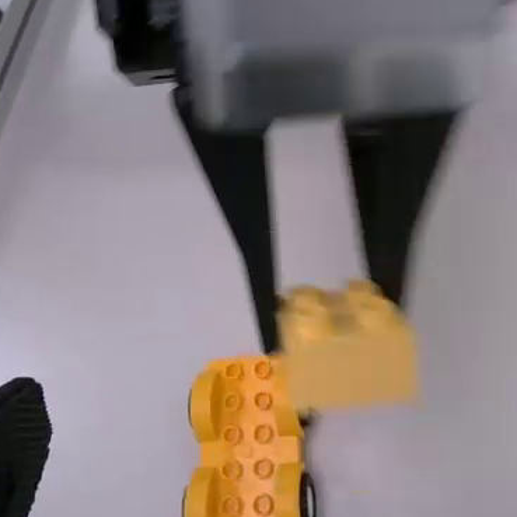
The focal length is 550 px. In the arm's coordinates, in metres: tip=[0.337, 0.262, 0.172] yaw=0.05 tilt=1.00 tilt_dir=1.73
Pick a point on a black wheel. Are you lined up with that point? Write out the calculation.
Black wheel: pixel (308, 492)
Spot straight below the gripper: (383, 488)
Gap right in the image ~ -0.034 m
Gap up in the image ~ -0.002 m
Image right, in the arm's axes = (cos(yaw), sin(yaw)) = (cos(0.05), sin(0.05)) = (0.999, 0.050)
Image up, in the arm's axes = (-sin(yaw), cos(yaw)) = (-0.050, 0.999)
Move = gap right * image right + gap up * image up = -0.034 * (0.999, 0.050) + (-0.002) * (-0.050, 0.999) = (-0.034, -0.004) m
New position = tip + move = (0.337, 0.262) + (-0.034, -0.004) = (0.303, 0.258) m
Distance to move = sqrt((-0.034)**2 + (-0.004)**2) = 0.034 m
Lined up (within 0.02 m)? 0.034 >= 0.02, so no
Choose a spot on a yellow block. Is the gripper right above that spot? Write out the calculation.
Yellow block: pixel (349, 342)
Spot straight below the gripper: (383, 488)
Gap right in the image ~ 0.004 m
Gap up in the image ~ 0.023 m
Image right, in the arm's axes = (cos(yaw), sin(yaw)) = (cos(0.05), sin(0.05)) = (0.999, 0.050)
Image up, in the arm's axes = (-sin(yaw), cos(yaw)) = (-0.050, 0.999)
Move = gap right * image right + gap up * image up = 0.004 * (0.999, 0.050) + 0.023 * (-0.050, 0.999) = (0.003, 0.023) m
New position = tip + move = (0.337, 0.262) + (0.003, 0.023) = (0.340, 0.285) m
Distance to move = sqrt(0.003**2 + 0.023**2) = 0.023 m
Lined up (within 0.02 m)? 0.023 >= 0.02, so no
